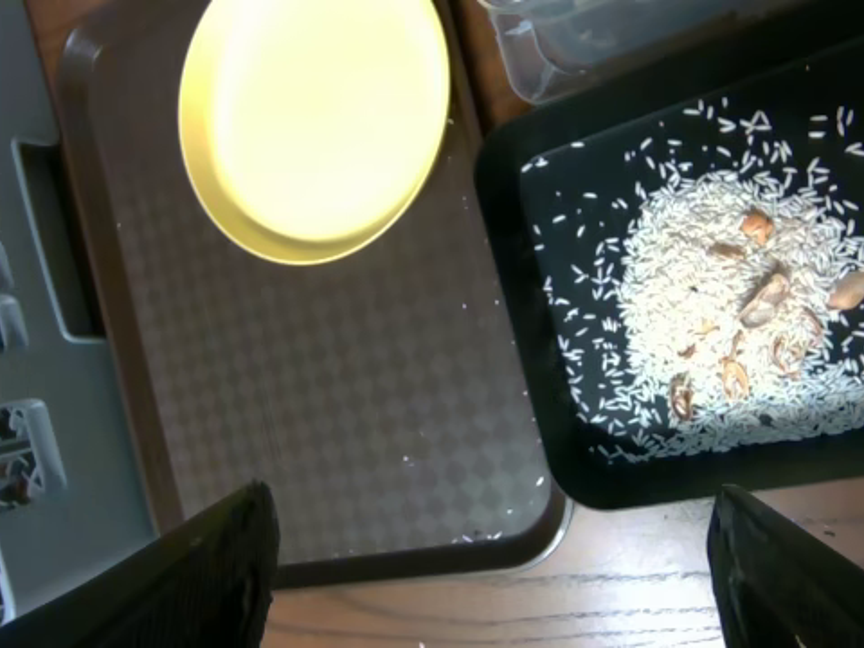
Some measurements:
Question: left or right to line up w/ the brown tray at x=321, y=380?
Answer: left

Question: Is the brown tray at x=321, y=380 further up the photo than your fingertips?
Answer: yes

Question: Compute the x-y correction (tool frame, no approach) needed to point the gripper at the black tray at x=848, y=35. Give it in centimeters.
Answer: 15.6 cm to the right, 8.0 cm up

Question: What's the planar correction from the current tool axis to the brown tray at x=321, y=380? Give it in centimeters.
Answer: 10.4 cm to the left, 11.2 cm down

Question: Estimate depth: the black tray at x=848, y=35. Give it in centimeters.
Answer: about 25.1 cm

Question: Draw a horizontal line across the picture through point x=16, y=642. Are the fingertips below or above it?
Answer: above

